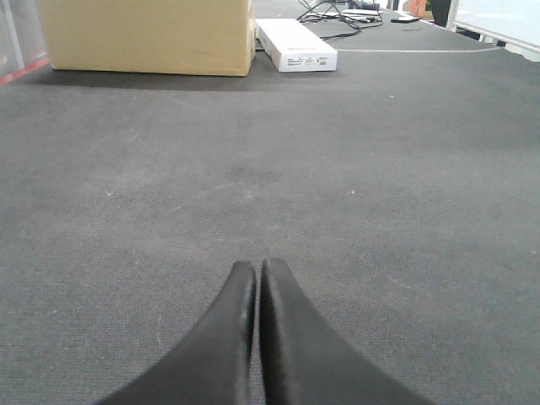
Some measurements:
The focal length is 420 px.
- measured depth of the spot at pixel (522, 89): 89.2 cm.
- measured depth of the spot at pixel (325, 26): 169.4 cm.
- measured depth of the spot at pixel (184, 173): 53.0 cm.
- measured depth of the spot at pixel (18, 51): 95.6 cm.
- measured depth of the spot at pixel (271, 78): 95.7 cm.
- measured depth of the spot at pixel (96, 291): 34.1 cm.
